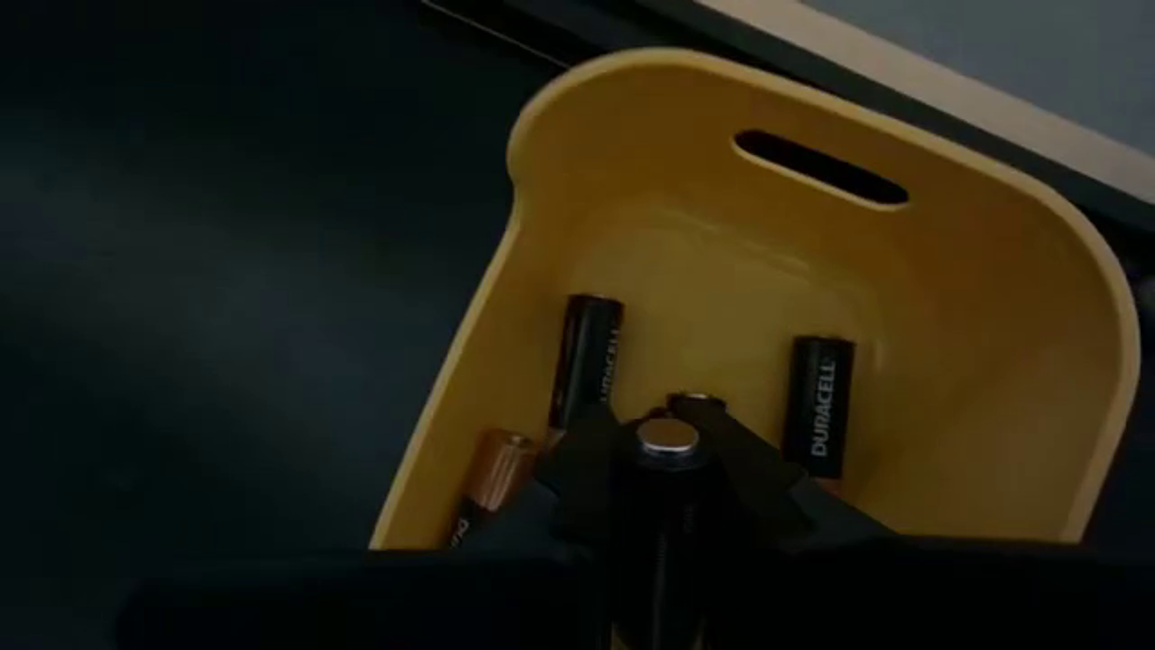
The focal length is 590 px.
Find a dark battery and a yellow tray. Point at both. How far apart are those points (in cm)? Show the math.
Dark battery: pixel (587, 360), depth ≈ 13.2 cm
Yellow tray: pixel (964, 278), depth ≈ 10.7 cm
Offset across the image ≈ 7.1 cm
Depth offset = 13.2 - 10.7 = 2.5 cm
Straight-line distance = √(offset across the image² + depth offset²) = √(7.1² + 2.5²) = 7.5 cm
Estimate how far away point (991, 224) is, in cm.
9.4
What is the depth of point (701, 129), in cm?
10.6
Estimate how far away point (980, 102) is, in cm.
14.3
